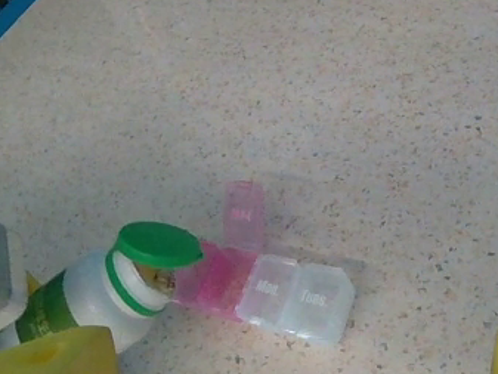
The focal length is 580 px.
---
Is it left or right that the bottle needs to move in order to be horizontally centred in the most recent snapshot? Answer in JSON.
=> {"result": "right"}
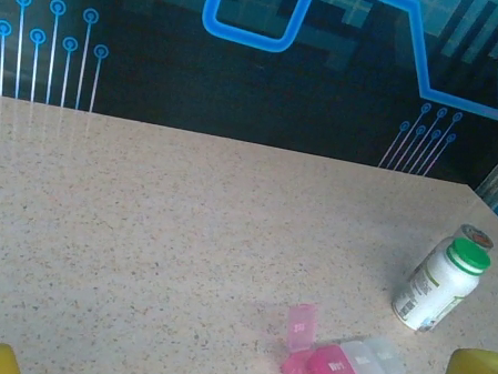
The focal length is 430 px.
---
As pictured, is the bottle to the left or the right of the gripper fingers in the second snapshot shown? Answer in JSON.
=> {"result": "right"}
